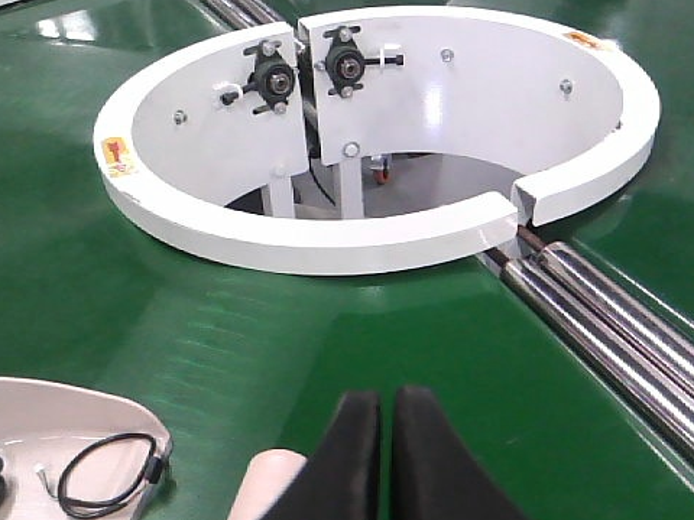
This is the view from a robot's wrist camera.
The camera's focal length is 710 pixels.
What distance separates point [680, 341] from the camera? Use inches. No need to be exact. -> About 22 in.
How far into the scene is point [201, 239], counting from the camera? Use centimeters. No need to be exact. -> Roughly 64 cm from the viewpoint.
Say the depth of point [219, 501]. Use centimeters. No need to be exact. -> Looks like 46 cm.
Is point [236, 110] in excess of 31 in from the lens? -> yes
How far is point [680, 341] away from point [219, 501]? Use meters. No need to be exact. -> I'd say 0.36 m.
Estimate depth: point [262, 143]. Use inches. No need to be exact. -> Its depth is about 42 in.
